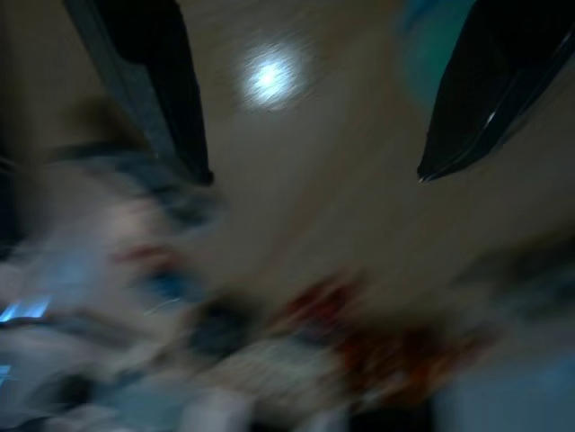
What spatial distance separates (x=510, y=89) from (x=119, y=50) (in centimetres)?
7.5

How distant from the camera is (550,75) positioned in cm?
6.2

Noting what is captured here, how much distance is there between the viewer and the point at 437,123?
0.09 metres

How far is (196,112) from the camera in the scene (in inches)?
3.44

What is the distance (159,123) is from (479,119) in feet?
0.21

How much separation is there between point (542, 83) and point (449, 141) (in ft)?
0.08

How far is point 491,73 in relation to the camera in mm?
75

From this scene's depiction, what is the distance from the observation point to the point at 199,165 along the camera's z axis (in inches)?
3.75

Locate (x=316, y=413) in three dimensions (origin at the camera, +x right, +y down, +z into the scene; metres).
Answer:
(0.067, 0.474, 0.854)

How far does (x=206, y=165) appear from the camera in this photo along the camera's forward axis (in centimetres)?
10.3

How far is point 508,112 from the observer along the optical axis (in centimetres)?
6.9

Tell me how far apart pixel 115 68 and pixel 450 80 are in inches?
2.72

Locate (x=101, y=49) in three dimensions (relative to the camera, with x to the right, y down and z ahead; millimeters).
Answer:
(-35, -30, 68)

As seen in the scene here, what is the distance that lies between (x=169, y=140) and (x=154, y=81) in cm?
1.2

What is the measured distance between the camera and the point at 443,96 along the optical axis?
0.284 feet

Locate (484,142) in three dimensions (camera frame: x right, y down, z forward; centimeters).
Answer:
(4.1, -1.4, 7.6)

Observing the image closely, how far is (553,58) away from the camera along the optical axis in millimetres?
67
